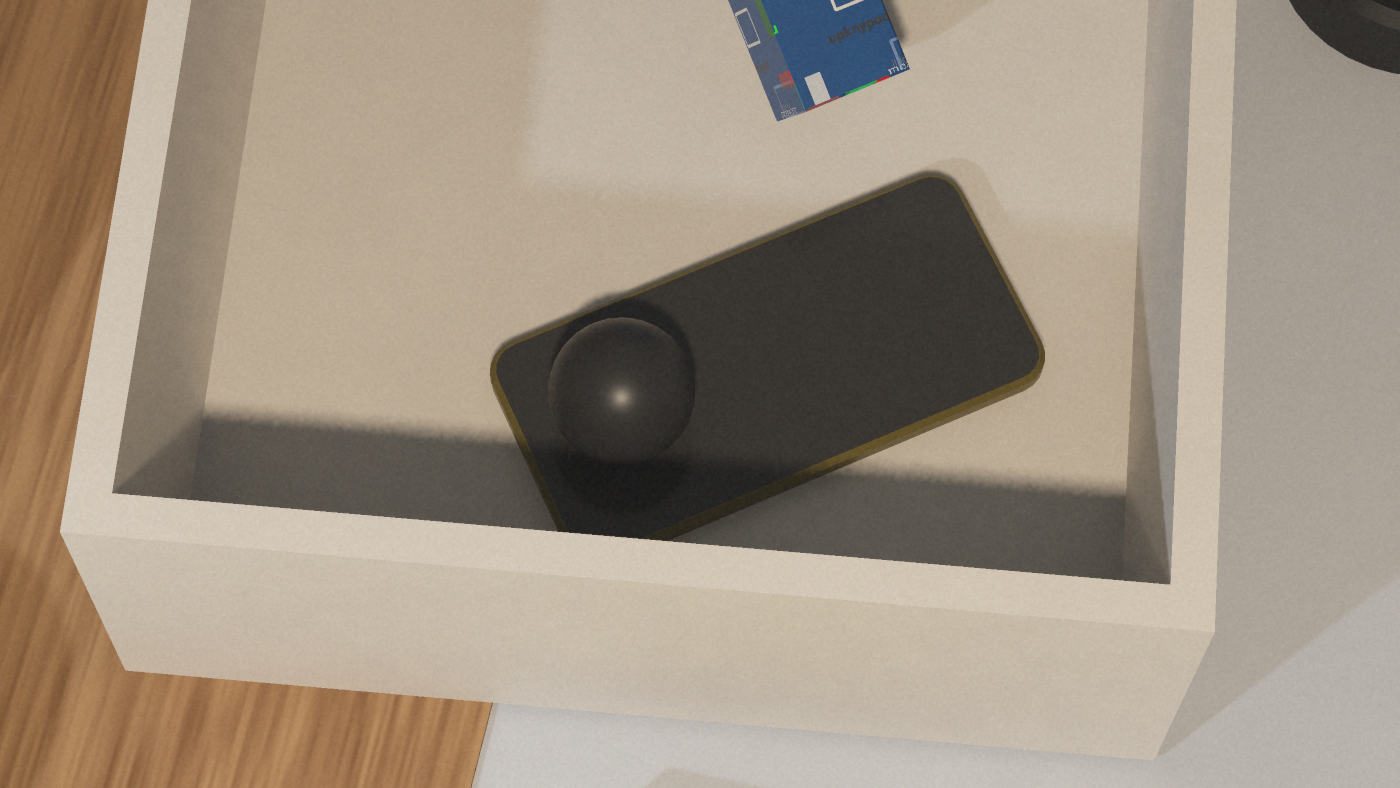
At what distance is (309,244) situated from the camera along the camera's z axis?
1068 mm

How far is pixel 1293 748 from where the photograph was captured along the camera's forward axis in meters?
1.018

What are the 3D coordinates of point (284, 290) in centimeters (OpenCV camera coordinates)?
(-12.6, -3.1, 106.2)

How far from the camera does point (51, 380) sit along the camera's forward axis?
1.054 m

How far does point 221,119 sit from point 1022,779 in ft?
0.999

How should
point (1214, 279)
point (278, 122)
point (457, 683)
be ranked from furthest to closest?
point (278, 122), point (457, 683), point (1214, 279)

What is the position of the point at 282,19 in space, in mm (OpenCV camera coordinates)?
(-131, -117, 1097)

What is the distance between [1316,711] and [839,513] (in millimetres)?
151

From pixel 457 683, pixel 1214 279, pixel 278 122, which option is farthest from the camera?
pixel 278 122

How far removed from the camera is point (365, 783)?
1.008m

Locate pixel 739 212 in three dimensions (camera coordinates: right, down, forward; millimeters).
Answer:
(12, -56, 1074)

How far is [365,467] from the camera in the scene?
1041mm

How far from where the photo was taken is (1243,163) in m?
1.088

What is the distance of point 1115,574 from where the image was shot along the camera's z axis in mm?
1031

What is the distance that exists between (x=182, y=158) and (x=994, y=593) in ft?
0.850

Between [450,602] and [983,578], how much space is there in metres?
0.143

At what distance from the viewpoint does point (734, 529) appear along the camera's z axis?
1.035 m

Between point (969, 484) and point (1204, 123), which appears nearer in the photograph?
point (1204, 123)

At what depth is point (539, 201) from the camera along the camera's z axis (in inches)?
42.30

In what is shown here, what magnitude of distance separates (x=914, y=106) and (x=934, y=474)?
0.122 meters

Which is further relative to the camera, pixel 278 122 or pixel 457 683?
pixel 278 122

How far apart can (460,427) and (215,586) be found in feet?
0.422

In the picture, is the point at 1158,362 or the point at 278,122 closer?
the point at 1158,362
